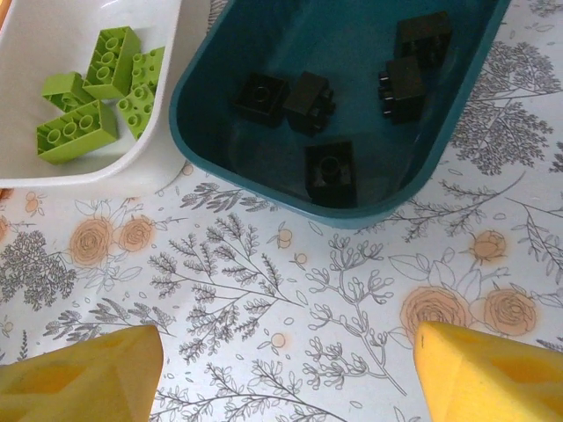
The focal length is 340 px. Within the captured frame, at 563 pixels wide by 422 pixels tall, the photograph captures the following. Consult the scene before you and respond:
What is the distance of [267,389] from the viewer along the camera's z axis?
8.40 inches

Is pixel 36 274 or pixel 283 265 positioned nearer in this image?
pixel 283 265

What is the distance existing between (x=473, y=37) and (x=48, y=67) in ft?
1.170

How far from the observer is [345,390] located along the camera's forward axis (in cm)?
20.3

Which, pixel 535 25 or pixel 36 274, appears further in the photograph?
pixel 36 274

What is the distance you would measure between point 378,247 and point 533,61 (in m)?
0.173

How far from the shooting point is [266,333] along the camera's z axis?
0.224 metres

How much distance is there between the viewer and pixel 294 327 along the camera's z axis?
221mm

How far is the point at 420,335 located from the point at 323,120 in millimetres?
186

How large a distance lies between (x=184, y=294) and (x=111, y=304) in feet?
0.197

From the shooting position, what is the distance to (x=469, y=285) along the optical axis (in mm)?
206

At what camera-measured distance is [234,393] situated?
0.217 meters

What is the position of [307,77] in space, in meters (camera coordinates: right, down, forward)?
(0.016, -0.092, 0.238)

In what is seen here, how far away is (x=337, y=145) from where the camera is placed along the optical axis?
0.740 ft

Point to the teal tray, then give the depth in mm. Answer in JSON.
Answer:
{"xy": [352, 61], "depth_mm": 269}

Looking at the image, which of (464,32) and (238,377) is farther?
(464,32)

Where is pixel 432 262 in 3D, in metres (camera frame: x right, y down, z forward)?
(0.093, 0.032, 0.214)

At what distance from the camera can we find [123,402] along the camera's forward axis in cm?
7.4
